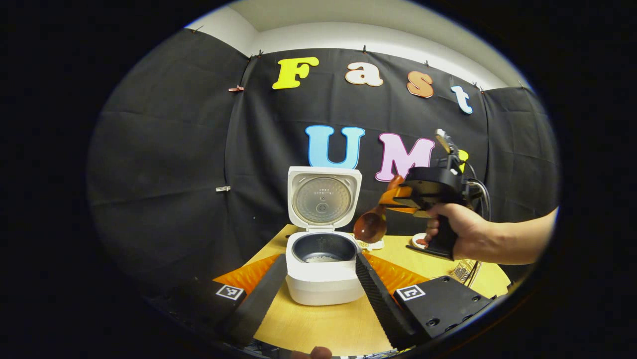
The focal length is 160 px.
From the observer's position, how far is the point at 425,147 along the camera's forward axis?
2.533 feet

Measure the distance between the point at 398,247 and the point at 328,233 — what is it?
383mm

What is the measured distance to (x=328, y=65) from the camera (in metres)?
0.78

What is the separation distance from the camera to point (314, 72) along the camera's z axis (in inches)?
31.08

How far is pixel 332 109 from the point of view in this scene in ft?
2.69

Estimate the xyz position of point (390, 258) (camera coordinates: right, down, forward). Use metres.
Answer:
(0.290, 0.345, 0.525)

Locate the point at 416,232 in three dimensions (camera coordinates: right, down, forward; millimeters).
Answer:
(611, 356, 810)

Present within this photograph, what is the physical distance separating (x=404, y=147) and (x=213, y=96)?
1168 millimetres

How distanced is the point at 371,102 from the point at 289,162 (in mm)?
631

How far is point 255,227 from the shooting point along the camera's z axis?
0.96 metres

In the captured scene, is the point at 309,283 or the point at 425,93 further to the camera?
the point at 425,93

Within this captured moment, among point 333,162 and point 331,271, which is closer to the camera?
point 331,271

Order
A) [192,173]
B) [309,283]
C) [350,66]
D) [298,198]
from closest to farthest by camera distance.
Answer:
[309,283]
[298,198]
[192,173]
[350,66]

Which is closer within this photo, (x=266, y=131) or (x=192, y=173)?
(x=192, y=173)

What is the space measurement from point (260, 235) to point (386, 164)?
3.091 ft

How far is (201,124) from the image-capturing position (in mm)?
639

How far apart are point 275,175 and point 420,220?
3.046 feet

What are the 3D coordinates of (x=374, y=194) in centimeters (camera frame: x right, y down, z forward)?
(31.9, 7.7, 85.8)

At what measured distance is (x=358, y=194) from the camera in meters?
0.52

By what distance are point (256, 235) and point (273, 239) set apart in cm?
33.7

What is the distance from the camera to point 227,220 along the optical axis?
35.40 inches

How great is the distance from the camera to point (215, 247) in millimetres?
772

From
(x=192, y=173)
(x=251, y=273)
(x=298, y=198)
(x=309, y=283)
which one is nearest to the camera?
(x=251, y=273)
